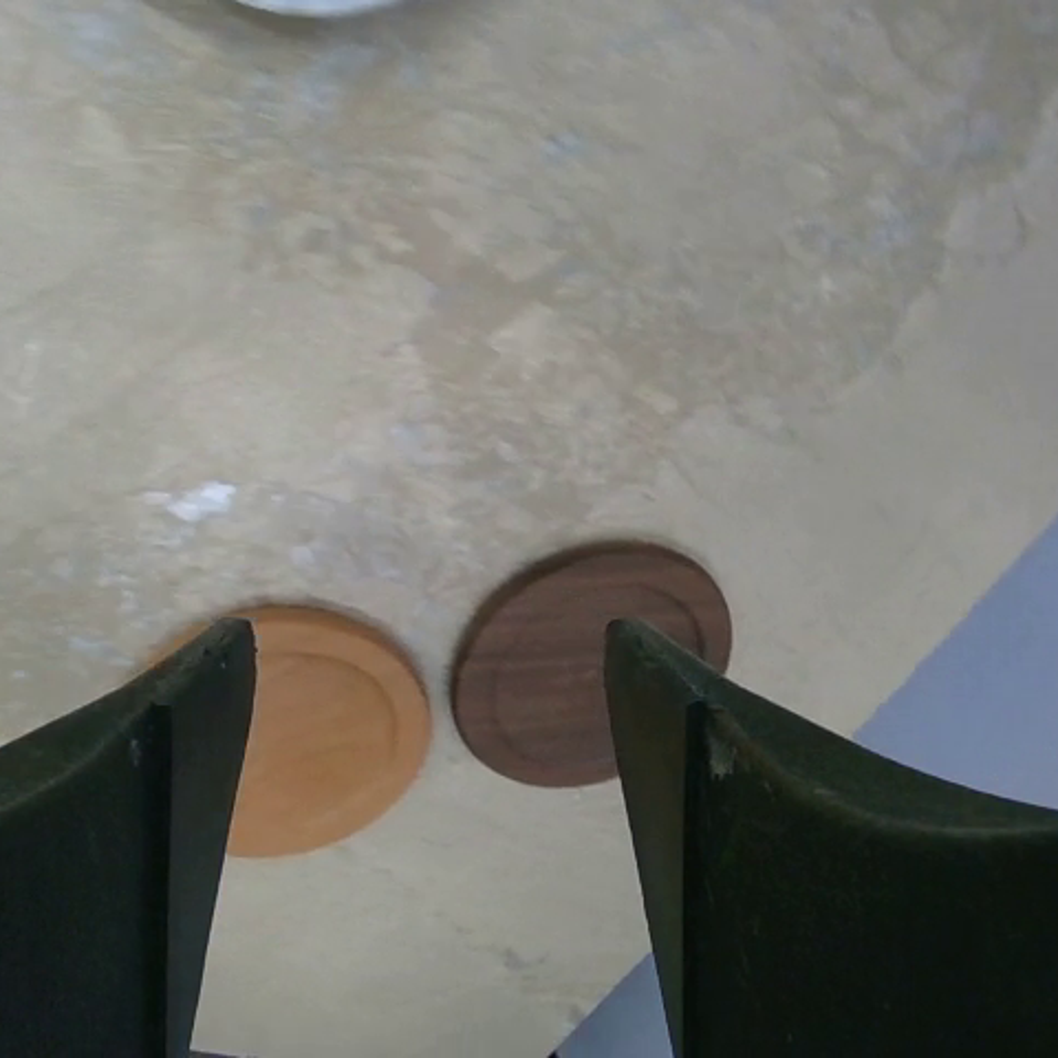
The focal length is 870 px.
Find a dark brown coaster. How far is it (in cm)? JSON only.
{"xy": [525, 677], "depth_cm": 25.9}
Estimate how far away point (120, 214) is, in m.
0.180
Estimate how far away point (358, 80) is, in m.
0.178
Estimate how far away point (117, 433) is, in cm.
20.3
